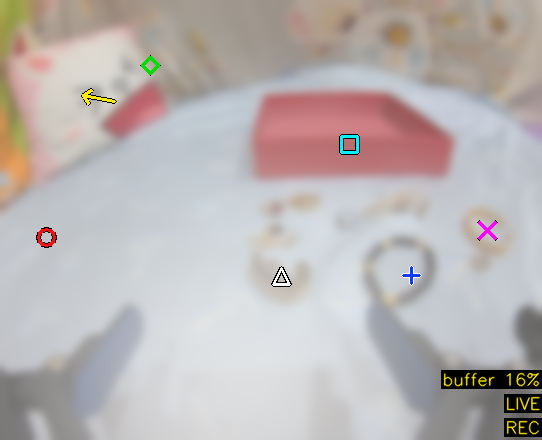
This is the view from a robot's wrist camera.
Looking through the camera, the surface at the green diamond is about 61.0 cm away.
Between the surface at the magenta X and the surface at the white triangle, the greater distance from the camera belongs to the surface at the magenta X.
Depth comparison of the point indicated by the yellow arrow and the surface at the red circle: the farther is the point indicated by the yellow arrow.
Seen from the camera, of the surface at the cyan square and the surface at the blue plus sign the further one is the surface at the cyan square.
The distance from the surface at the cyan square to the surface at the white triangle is 17.3 cm.
